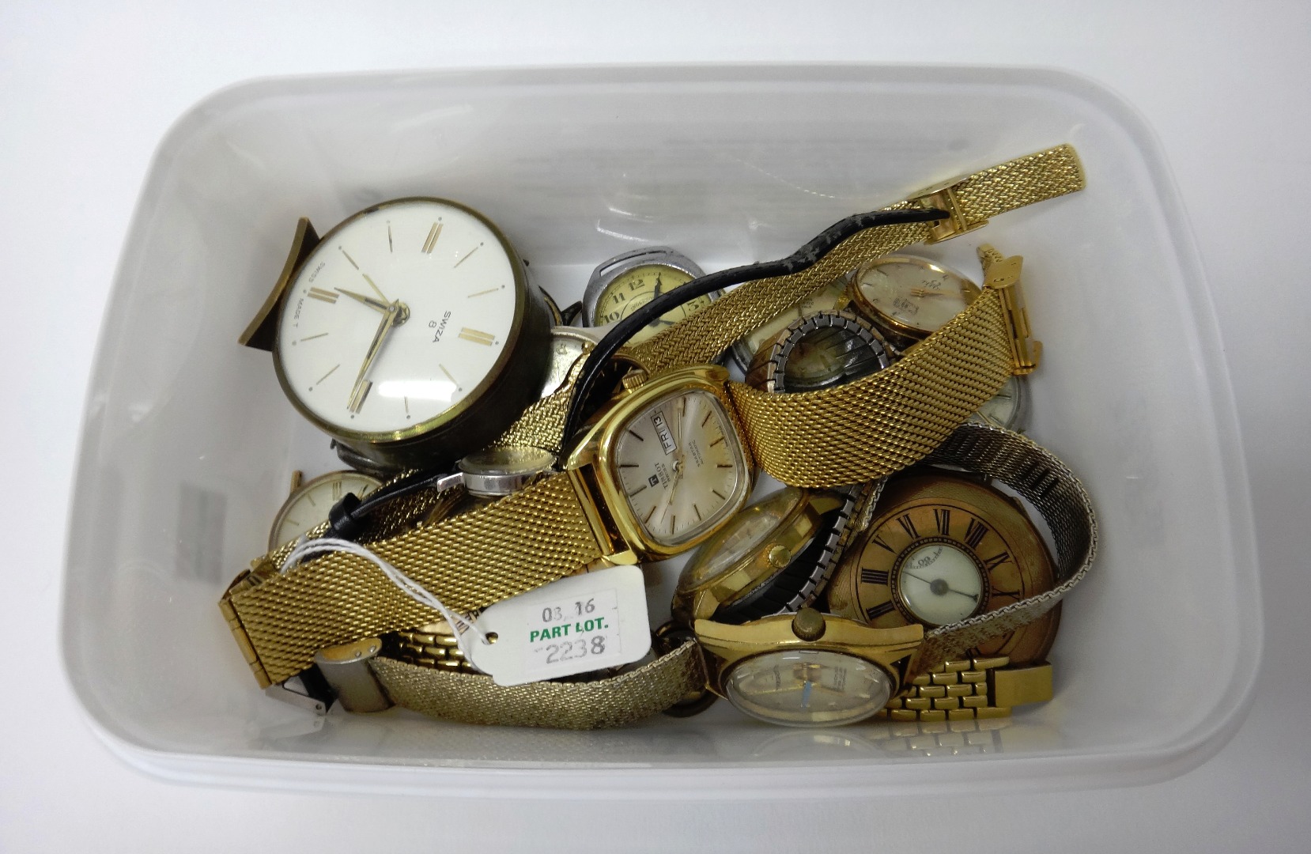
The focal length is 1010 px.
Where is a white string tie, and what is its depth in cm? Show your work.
Position in the image: (394, 579)
Edges: (302, 539), (490, 642)
Apparent span = √((490 − 302)² + (642 − 539)²) = 214 px
Real span ≈ 4.3 cm
Depth = focal length × real span ÷ apparent span = 1010 × 4.3 ÷ 214 = 20.3 cm
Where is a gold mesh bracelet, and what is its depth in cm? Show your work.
Position in the image: (835, 262)
Edges: (497, 444), (1075, 156)
Apparent span = √((1075 − 497)² + (444 − 156)²) = 646 px
Real span ≈ 14.7 cm
Depth = focal length × real span ÷ apparent span = 1010 × 14.7 ÷ 646 = 23.0 cm
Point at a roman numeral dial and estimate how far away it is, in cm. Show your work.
Position in the image: (946, 561)
Edges: (850, 549), (1052, 575)
Apparent span = √((1052 − 850)² + (575 − 549)²) = 204 px
Real span ≈ 4.4 cm
Depth = focal length × real span ÷ apparent span = 1010 × 4.4 ÷ 204 = 21.8 cm
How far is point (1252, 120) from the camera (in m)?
0.226
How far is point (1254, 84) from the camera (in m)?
0.228
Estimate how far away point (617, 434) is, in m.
0.198
